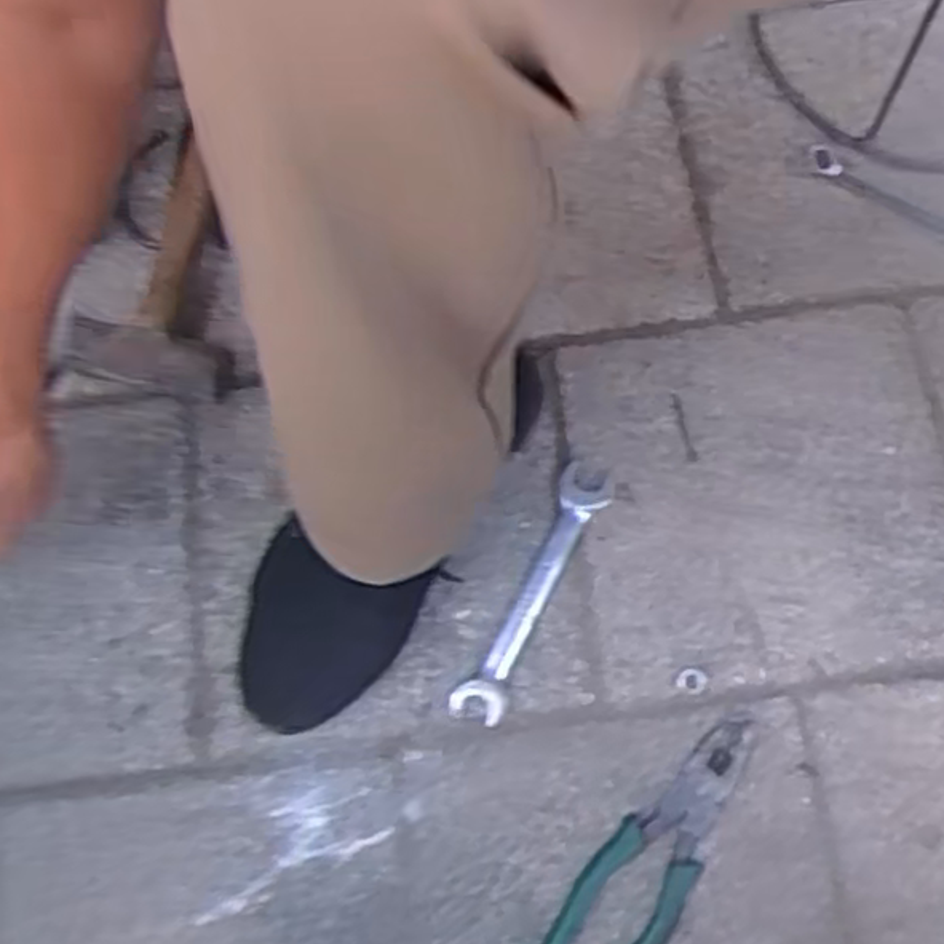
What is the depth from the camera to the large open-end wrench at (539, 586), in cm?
70.5
